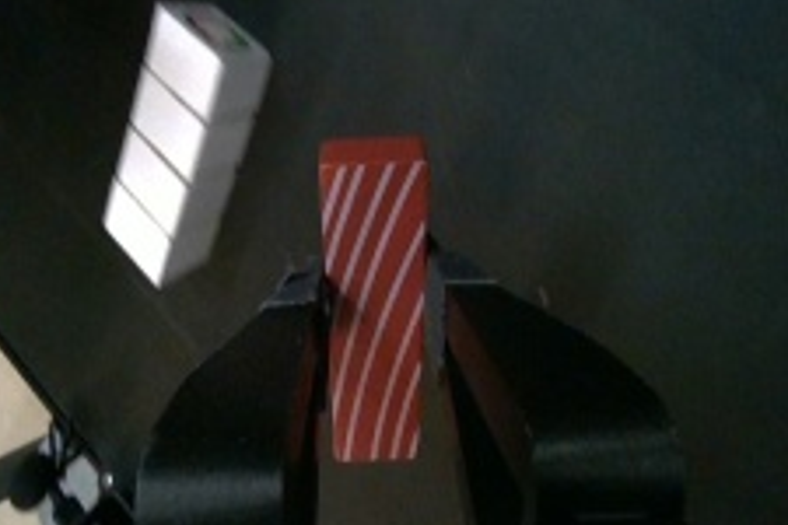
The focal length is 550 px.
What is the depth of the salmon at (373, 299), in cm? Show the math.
True size ~ 1.9 cm
Opposite edges: (337, 299), (422, 299)
Size in pixels = 422 - 337 = 85 px
Depth = focal length * true size / size in pixels = 550 * 1.9 / 85 = 12.3 cm
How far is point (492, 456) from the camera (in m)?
0.111
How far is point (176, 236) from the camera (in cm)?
26.4
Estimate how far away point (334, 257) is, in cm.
12.4
